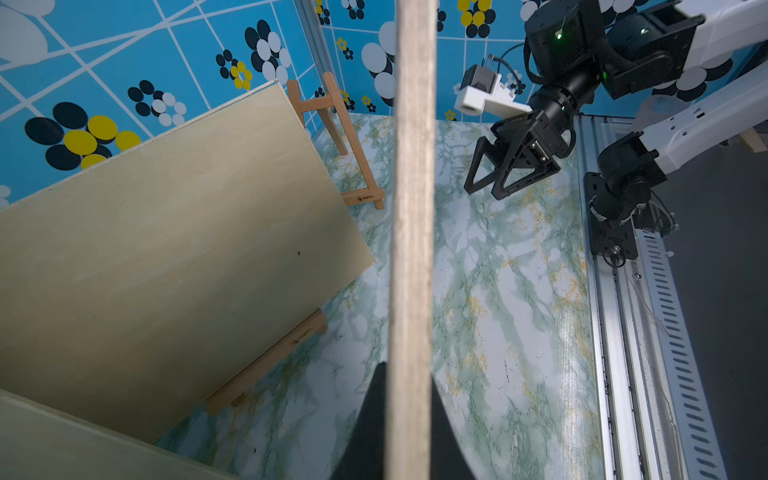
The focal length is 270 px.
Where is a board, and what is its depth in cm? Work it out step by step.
Position in the image: (172, 257)
Edge pixels: (101, 163), (221, 386)
Apparent size = √((221 − 101)² + (386 − 163)²) = 253 px
Actual size ≈ 32.2 cm
Depth = focal length × actual size ÷ apparent size = 270 × 32.2 ÷ 253 = 34.4 cm
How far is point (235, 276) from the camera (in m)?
0.381
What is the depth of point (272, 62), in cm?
66.9
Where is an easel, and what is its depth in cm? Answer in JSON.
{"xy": [372, 194], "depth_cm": 59.3}
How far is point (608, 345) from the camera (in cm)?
40.5
